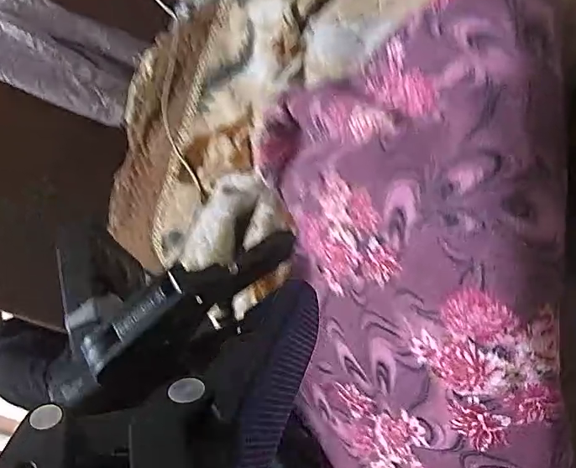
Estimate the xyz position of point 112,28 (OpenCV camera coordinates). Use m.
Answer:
(-0.307, -0.314, 0.769)

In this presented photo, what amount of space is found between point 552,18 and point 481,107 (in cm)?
4.8

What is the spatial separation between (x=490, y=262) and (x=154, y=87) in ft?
1.984

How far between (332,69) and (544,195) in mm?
252

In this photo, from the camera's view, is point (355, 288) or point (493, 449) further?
point (355, 288)

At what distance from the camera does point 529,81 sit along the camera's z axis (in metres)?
0.150

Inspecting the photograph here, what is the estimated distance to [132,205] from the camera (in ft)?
2.143

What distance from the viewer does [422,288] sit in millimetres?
169

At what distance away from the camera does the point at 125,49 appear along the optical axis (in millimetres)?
778

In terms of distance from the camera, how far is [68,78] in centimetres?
75.2

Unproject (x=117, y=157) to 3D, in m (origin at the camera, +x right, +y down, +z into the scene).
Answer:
(-0.280, -0.111, 0.796)

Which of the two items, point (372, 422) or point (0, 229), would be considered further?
point (0, 229)

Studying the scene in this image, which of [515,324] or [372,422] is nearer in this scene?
[515,324]

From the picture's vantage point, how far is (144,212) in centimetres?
62.8

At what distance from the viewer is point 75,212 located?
0.786 meters

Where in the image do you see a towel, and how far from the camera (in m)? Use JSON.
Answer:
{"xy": [39, 82], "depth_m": 0.739}

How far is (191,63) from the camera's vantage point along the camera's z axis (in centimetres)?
60.9

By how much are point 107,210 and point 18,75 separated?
25.9 cm
